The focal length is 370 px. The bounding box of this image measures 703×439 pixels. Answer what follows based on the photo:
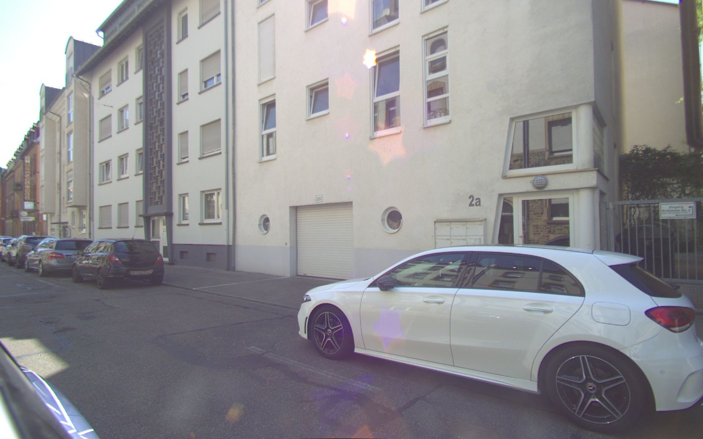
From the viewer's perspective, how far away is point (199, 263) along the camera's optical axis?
1575 centimetres

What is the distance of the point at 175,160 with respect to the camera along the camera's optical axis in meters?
17.3

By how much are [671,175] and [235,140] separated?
14.1 m

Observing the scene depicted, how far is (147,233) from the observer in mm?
18933

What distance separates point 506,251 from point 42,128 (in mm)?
44528

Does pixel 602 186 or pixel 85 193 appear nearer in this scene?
pixel 602 186

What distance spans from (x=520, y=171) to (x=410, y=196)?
8.37 ft

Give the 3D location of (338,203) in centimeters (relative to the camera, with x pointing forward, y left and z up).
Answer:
(1110, 22, 44)

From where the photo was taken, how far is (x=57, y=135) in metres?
34.0

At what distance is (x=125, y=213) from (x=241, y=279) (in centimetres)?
1378

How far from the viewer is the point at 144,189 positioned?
1894cm

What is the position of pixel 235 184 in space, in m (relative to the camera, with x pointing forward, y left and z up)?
(14.07, 4.25, 1.25)

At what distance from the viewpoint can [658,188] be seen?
33.9ft

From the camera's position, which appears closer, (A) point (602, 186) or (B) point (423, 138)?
(A) point (602, 186)

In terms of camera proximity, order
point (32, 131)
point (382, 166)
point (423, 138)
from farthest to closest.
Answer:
point (32, 131), point (382, 166), point (423, 138)

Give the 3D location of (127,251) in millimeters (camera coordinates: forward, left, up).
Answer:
(10725, 6430, -959)

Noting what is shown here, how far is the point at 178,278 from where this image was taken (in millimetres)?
12723

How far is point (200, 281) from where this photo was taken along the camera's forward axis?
12.1 m

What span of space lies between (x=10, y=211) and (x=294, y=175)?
233 ft

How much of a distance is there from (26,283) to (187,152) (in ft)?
25.1

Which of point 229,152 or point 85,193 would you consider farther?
point 85,193

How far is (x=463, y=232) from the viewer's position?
8.09 meters

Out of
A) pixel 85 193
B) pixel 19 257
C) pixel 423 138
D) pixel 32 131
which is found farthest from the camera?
pixel 32 131
